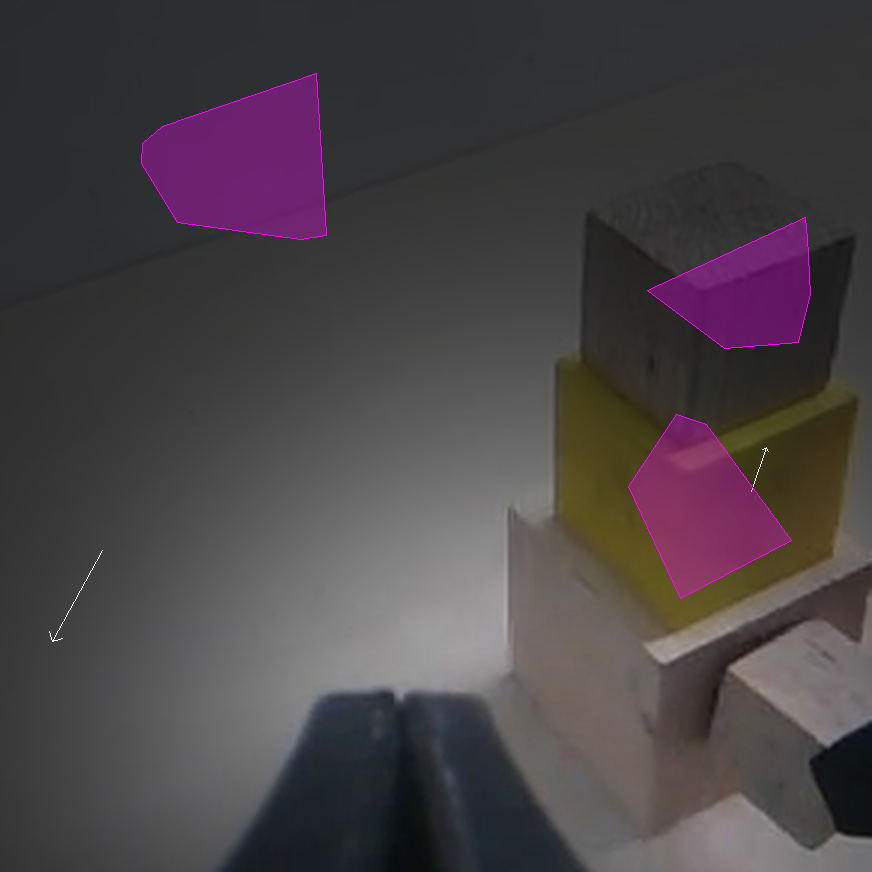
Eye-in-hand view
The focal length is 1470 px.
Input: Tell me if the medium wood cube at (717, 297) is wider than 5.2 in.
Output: No
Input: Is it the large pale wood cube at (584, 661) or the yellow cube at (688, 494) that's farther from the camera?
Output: large pale wood cube
